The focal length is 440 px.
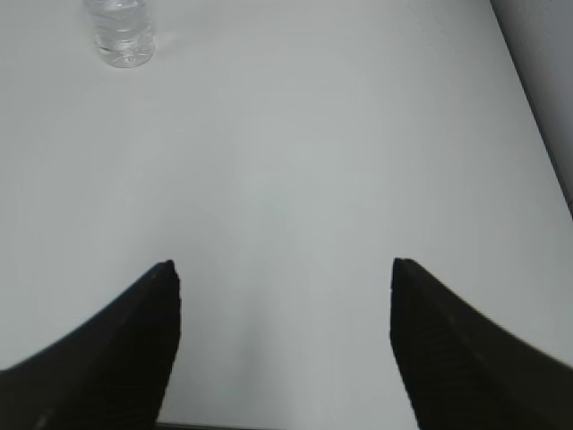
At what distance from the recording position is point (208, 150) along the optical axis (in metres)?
0.44

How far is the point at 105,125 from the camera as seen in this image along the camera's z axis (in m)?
0.44

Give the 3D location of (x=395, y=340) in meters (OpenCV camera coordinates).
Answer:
(0.028, 0.037, 0.116)

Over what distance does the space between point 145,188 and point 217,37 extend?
236 millimetres

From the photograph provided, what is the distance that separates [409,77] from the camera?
1.728ft

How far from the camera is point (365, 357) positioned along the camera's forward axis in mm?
336

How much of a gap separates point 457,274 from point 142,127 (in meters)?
0.33

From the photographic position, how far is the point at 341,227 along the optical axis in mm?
400

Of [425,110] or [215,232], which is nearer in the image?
[215,232]

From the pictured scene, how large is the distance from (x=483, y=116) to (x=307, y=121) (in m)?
0.20

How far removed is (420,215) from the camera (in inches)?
16.33

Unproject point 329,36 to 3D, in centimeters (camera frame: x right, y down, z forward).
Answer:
(5.3, -20.6, 55.9)

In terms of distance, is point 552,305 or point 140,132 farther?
point 140,132

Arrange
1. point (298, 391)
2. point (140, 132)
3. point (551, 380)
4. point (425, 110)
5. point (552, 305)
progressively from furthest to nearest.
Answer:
point (425, 110)
point (140, 132)
point (552, 305)
point (298, 391)
point (551, 380)

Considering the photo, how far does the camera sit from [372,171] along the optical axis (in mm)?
440

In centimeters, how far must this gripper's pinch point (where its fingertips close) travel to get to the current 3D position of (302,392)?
22.9

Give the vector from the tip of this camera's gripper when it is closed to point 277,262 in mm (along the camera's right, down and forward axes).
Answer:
(-8, 29, 253)

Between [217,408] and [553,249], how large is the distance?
0.32 m

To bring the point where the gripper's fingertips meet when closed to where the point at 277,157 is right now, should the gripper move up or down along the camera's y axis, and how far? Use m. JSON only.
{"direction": "up", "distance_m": 0.067}

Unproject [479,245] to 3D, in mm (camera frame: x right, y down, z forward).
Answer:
(173, 43, 401)

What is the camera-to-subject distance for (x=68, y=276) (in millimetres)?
351

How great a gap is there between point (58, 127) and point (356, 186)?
0.30m

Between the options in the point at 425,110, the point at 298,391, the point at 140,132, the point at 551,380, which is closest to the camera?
the point at 551,380

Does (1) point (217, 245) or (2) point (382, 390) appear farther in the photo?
(1) point (217, 245)

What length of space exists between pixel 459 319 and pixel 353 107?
42.2 centimetres

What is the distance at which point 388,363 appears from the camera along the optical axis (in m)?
0.34

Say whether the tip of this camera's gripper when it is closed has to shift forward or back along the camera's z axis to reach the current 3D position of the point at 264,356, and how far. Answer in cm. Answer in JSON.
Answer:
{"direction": "forward", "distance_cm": 20.9}
